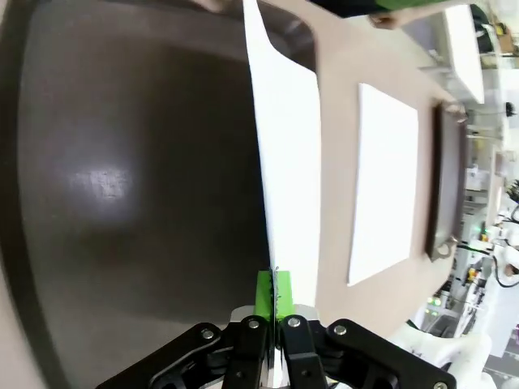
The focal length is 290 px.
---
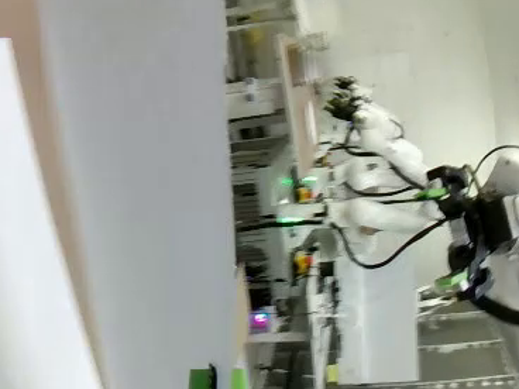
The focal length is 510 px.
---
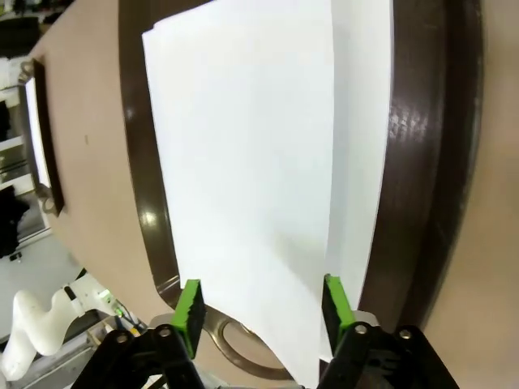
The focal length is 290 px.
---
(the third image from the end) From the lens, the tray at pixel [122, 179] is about 20.3cm away.
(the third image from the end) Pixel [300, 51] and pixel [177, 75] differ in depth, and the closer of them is pixel [177, 75].
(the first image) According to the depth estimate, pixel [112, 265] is 20.5cm from the camera.
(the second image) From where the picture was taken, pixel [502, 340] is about 420.4cm away.
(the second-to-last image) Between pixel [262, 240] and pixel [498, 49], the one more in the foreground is pixel [262, 240].
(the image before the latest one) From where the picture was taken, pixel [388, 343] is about 209.0cm away.
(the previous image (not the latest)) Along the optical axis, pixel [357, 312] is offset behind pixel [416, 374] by 29.7cm.
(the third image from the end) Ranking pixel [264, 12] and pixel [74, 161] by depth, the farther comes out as pixel [264, 12].
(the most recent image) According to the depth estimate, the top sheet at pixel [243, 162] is 21.3cm from the camera.
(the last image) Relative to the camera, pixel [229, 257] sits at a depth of 26.1cm.
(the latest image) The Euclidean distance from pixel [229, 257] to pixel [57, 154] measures 52.3cm.
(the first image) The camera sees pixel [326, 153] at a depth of 34.7cm.
